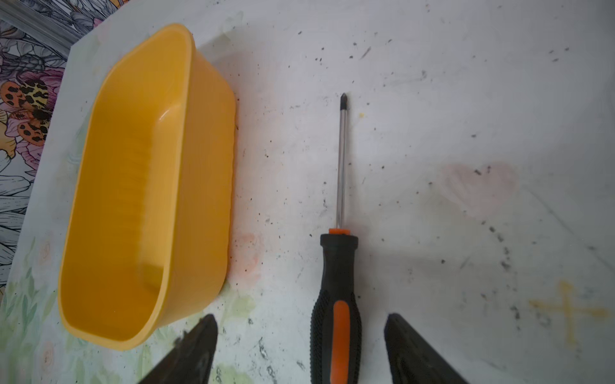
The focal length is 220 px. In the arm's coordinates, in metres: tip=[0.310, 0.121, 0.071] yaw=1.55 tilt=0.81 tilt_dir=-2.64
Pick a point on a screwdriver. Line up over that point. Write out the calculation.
Screwdriver: pixel (336, 317)
Spot straight below the gripper: (328, 305)
Gap right in the picture ≈ 0.004 m
Gap up in the picture ≈ -0.006 m
Picture right, in the arm's axes = (cos(yaw), sin(yaw)) = (cos(1.55), sin(1.55)) = (0.021, 1.000)
Picture up, in the arm's axes = (-sin(yaw), cos(yaw)) = (-1.000, 0.021)
Move = gap right × picture right + gap up × picture up = 0.004 × (0.021, 1.000) + (-0.006) × (-1.000, 0.021) = (0.006, 0.004) m
New position = tip + move = (0.310, 0.121) + (0.006, 0.004) = (0.316, 0.125) m
Distance to move = √(0.006² + 0.004²) = 0.007 m
Already lined up (within 0.02 m)? 0.007 < 0.02, so yes
